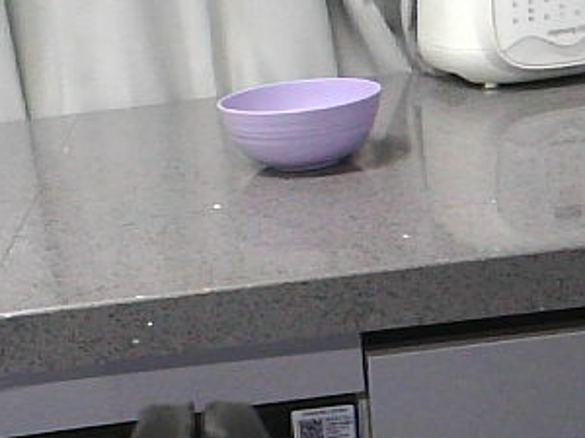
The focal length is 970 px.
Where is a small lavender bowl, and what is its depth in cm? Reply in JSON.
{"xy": [299, 123], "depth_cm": 74.5}
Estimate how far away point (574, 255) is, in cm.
57.1
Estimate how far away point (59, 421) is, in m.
0.612
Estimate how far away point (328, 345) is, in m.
0.602
